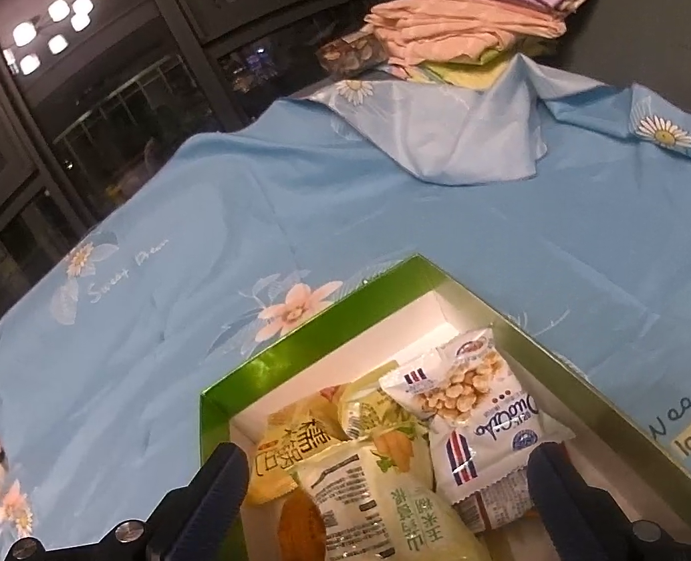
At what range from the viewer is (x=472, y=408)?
18.9 centimetres

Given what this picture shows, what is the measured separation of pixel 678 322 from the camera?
0.738 feet

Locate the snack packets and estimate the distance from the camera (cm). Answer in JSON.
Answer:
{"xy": [387, 540], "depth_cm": 15.1}

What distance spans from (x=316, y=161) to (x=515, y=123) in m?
0.29

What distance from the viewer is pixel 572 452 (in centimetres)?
19.2

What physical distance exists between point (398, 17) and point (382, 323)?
56.7 cm

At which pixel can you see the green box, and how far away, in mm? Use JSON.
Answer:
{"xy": [233, 407], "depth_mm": 303}

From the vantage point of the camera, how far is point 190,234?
0.63 m

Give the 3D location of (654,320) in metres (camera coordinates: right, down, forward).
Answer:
(0.224, 0.022, 0.238)

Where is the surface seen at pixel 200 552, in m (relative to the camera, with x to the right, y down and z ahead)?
(-0.034, 0.059, 0.073)

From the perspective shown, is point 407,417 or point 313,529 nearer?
point 313,529

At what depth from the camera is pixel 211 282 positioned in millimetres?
605

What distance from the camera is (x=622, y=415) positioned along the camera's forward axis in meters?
0.13

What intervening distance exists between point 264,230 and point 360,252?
195 millimetres

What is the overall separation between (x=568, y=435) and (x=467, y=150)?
1.401 ft

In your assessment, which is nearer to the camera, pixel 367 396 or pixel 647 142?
pixel 367 396

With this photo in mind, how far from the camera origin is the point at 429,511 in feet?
0.51

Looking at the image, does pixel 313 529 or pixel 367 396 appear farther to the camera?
pixel 367 396

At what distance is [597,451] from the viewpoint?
0.17 meters
